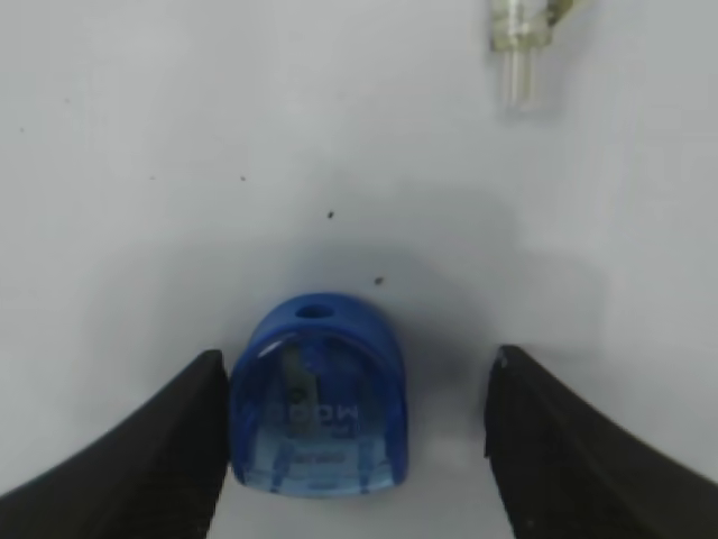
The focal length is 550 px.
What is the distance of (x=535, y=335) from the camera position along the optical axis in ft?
0.40

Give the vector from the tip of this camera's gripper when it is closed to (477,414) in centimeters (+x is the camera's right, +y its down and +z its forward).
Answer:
(2.8, 1.3, 0.5)

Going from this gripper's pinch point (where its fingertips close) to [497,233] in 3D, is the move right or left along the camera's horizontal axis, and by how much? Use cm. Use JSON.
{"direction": "right", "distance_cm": 3.0}

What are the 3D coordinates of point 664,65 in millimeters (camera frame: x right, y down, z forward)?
(58, -35, 106)

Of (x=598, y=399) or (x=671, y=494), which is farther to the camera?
(x=598, y=399)

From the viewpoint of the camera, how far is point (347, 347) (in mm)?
106

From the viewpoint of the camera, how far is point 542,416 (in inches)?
3.53

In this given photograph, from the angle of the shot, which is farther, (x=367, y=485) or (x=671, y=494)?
(x=367, y=485)

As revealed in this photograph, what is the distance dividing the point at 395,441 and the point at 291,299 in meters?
0.04

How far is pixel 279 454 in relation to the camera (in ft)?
0.37

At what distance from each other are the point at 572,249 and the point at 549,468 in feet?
0.15

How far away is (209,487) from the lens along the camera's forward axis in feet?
0.34

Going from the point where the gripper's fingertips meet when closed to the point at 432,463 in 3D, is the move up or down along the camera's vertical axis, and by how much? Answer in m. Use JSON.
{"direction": "down", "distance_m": 0.025}

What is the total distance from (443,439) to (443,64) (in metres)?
0.08

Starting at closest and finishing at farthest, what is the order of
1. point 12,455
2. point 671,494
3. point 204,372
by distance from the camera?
point 671,494, point 204,372, point 12,455

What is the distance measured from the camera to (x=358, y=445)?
11.0 centimetres

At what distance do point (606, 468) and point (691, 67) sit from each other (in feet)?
0.26

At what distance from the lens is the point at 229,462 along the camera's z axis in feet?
0.40

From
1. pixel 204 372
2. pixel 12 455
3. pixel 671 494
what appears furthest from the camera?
pixel 12 455

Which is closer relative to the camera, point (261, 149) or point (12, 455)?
point (261, 149)

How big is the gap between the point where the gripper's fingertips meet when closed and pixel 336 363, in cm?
1.6

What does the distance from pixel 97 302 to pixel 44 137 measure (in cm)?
3.7

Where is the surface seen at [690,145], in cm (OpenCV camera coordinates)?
(6.5, -2.0, 11.0)

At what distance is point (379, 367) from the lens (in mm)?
108

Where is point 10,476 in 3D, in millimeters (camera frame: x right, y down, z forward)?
(-87, 57, 138)

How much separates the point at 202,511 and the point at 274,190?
63 mm

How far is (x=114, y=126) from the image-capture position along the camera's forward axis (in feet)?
0.38
